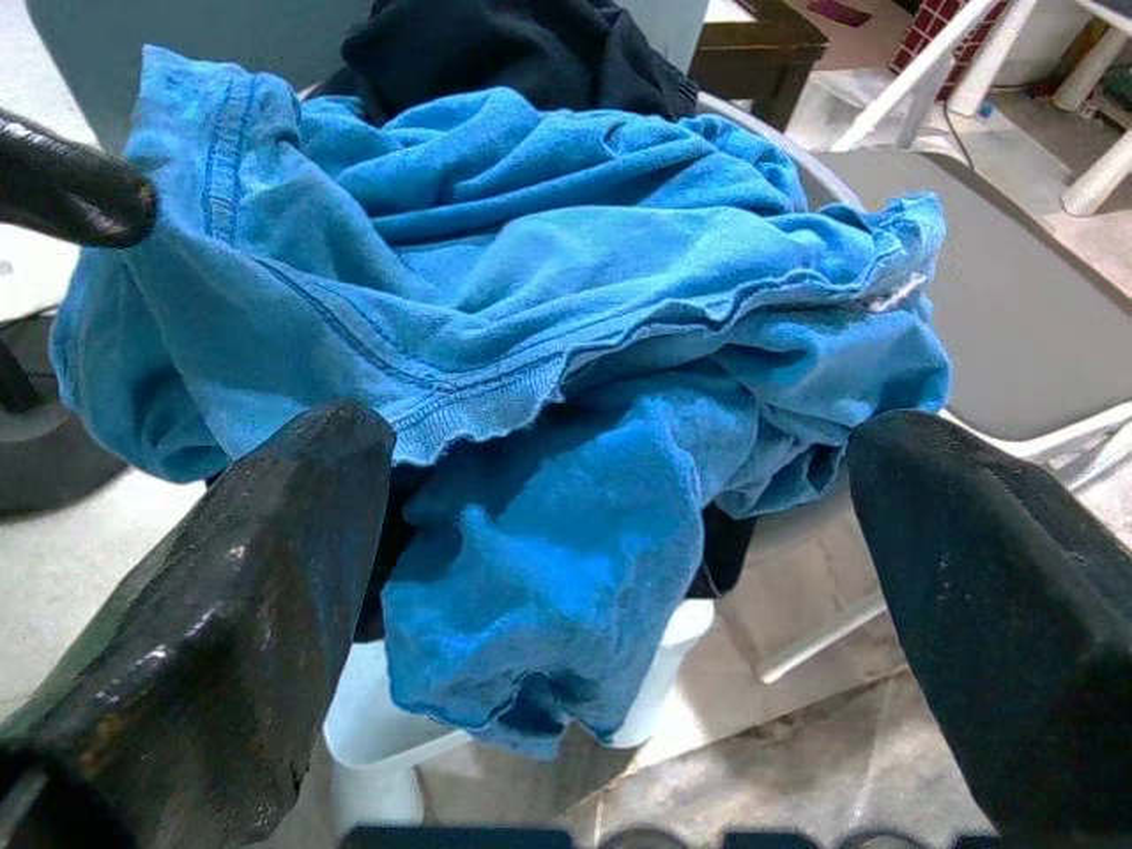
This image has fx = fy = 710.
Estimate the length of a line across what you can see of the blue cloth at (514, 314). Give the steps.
Physical span: about 17.7 cm
Edges: (392, 688), (581, 113)
Span in pixels = sqrt((581 - 392)^2 + (688 - 113)^2) = 605 px
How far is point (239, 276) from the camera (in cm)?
16.2
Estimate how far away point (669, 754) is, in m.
0.762
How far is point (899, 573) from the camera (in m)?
0.090
